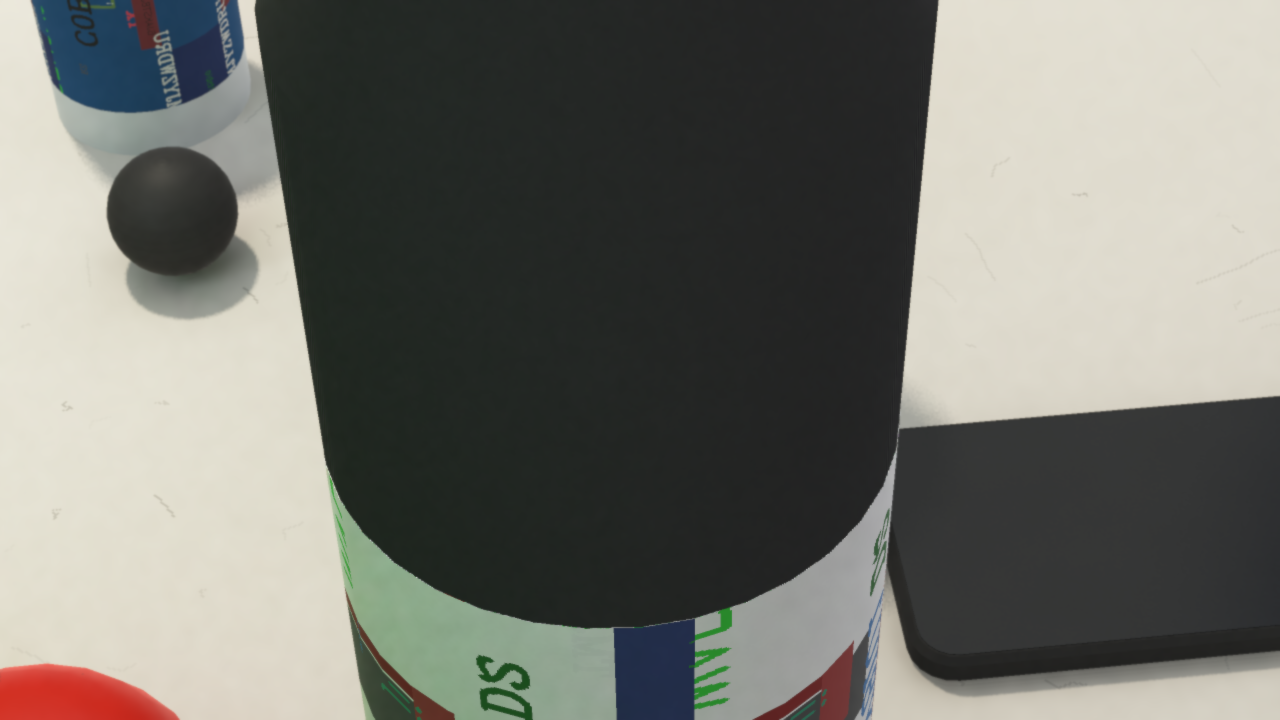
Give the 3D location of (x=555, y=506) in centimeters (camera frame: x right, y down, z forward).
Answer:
(-1.1, 1.9, 30.9)

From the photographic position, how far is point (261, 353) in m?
0.586

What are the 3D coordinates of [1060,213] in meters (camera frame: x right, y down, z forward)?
(0.111, -0.039, 0.620)

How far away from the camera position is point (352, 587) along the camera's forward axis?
14.10 inches

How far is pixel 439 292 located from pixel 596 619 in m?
0.061

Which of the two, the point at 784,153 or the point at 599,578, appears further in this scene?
the point at 599,578

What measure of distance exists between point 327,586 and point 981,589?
14.7 centimetres

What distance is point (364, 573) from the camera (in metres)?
0.347

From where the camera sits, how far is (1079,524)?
0.532 metres

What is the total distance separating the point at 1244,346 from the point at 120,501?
277 millimetres

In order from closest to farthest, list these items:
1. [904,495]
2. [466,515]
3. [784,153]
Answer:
[784,153], [466,515], [904,495]

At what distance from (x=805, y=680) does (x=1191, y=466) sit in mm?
219

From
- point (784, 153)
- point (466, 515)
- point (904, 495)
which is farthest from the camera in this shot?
point (904, 495)

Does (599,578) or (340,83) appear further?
(599,578)

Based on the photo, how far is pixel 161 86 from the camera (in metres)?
0.627

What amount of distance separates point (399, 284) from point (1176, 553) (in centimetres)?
28.5

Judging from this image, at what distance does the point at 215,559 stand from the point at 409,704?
7.47 inches

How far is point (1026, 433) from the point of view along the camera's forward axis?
55.2 centimetres

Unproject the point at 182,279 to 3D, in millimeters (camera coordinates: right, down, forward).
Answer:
(-118, -21, 606)

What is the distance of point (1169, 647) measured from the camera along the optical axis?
509 mm

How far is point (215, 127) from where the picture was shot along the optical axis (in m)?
0.646

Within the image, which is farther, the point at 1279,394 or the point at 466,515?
the point at 1279,394

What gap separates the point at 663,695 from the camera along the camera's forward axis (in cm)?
33.8
